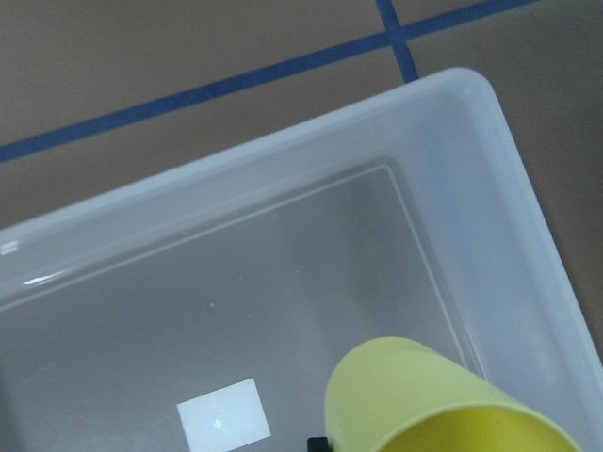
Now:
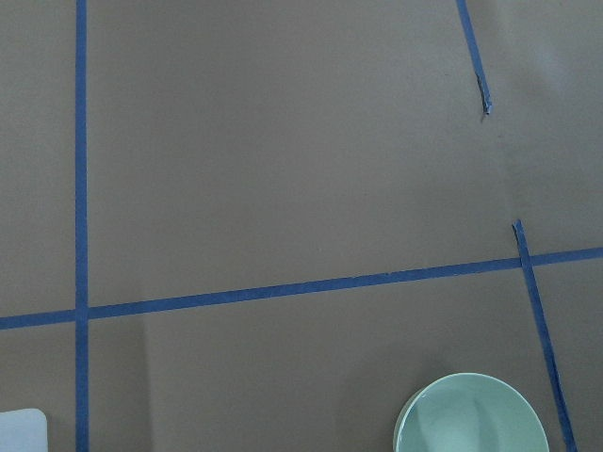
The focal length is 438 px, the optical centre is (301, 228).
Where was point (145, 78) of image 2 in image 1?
out of view
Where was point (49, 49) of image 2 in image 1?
out of view
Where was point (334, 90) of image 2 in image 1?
out of view
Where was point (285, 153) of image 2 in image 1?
out of view
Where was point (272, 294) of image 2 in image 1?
out of view
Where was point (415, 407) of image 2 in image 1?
out of view
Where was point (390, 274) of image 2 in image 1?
out of view
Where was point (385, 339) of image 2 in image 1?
out of view
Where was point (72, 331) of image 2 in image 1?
[391, 54]
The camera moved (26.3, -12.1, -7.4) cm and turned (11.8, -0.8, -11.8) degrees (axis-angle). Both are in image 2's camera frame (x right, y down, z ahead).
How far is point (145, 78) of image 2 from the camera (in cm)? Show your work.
Match in image 1: out of view, so can't triangulate
Estimated depth ~ 42.0 cm
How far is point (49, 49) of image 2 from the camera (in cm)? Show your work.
Match in image 1: out of view, so can't triangulate
Estimated depth ~ 41.8 cm
